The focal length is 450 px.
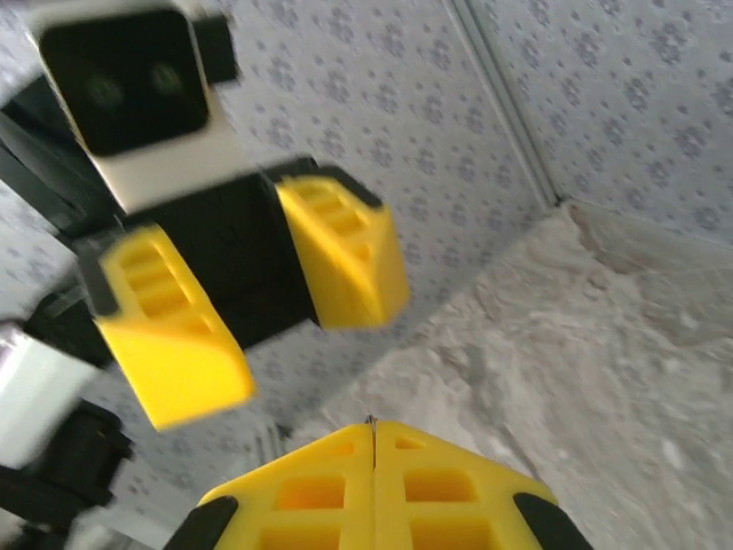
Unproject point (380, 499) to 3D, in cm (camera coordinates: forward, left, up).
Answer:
(6.2, -0.2, -3.1)

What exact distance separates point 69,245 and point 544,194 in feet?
2.80

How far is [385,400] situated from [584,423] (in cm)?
32.7

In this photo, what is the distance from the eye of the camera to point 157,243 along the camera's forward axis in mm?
134

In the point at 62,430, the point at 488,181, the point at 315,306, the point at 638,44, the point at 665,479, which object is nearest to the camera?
the point at 315,306

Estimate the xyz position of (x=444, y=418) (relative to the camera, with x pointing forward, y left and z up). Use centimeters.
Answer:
(67.7, -11.7, -21.7)

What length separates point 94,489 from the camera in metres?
0.41

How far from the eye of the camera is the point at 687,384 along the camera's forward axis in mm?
516

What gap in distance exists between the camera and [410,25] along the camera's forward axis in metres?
0.70

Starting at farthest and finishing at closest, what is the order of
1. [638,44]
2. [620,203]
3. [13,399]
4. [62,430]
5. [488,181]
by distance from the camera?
[488,181]
[620,203]
[638,44]
[62,430]
[13,399]

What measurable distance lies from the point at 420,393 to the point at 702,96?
21.51 inches

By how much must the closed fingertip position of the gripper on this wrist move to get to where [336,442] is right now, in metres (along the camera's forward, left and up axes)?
(-0.012, 0.007, 0.005)

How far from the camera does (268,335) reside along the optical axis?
18.7cm

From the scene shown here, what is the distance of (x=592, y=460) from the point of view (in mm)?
519

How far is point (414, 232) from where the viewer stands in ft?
2.78

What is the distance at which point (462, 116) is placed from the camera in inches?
31.16

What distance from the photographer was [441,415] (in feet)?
2.25

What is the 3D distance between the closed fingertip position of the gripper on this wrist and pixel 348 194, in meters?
0.09

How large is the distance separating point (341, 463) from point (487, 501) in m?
0.02

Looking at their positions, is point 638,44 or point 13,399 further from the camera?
point 638,44

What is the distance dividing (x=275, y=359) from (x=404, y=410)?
271 millimetres

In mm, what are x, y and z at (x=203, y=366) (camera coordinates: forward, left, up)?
(104, 38, -21)

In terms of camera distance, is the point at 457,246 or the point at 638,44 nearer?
the point at 638,44

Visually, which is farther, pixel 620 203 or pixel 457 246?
pixel 457 246

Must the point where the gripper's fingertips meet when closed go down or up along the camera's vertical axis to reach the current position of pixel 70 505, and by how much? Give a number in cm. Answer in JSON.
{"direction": "down", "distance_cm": 16.9}

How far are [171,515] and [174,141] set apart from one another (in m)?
0.47

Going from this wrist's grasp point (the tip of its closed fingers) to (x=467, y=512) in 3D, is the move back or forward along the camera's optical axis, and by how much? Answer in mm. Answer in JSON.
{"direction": "back", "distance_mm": 34}
